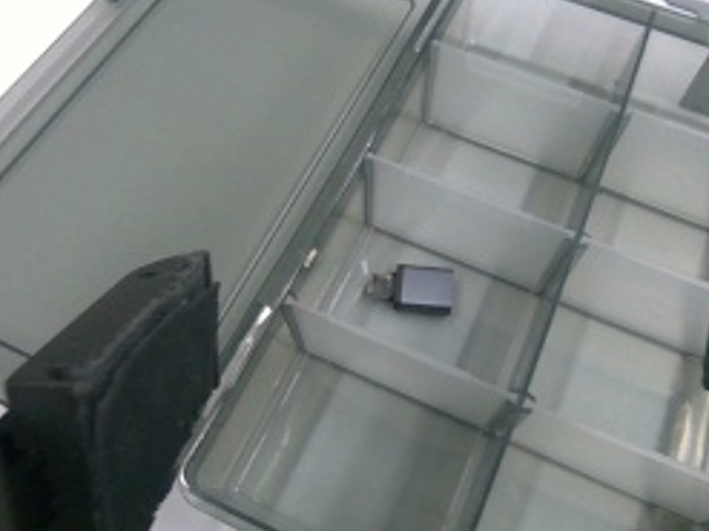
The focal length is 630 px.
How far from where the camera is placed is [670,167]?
7.54 inches

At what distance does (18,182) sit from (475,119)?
6.32 inches

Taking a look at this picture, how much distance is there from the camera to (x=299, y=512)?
0.177 meters

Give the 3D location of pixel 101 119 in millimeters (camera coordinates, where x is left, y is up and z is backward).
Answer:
(92, 54, -236)

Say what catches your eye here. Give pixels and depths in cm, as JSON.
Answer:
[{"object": "small dark adapter", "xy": [417, 288], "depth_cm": 19.6}]

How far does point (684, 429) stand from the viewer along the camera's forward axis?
0.181m

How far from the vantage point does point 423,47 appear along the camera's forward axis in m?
0.195

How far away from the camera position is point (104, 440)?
66 mm

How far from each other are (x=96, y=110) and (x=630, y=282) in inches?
7.72

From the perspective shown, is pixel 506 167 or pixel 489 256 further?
pixel 506 167

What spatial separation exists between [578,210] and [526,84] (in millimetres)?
43

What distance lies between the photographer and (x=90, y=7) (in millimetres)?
259

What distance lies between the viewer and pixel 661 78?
22.1 centimetres

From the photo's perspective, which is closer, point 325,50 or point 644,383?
point 644,383

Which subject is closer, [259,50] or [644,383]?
[644,383]

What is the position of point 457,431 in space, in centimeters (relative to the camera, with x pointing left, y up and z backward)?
(-3.1, -4.9, -18.4)

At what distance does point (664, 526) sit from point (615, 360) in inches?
1.92

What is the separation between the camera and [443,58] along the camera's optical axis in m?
0.198
